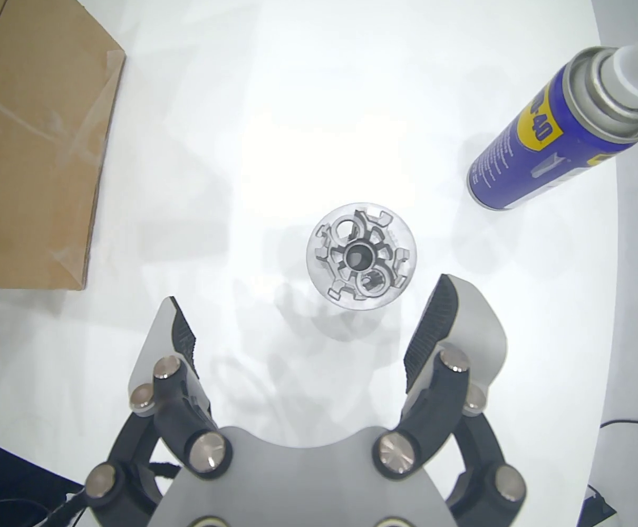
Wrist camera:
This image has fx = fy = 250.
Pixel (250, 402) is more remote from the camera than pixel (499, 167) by 4.4 cm.
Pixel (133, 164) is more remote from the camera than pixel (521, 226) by 4.0 cm.
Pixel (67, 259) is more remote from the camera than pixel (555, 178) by 7.8 cm.
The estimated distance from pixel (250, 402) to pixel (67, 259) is 20.1 cm.
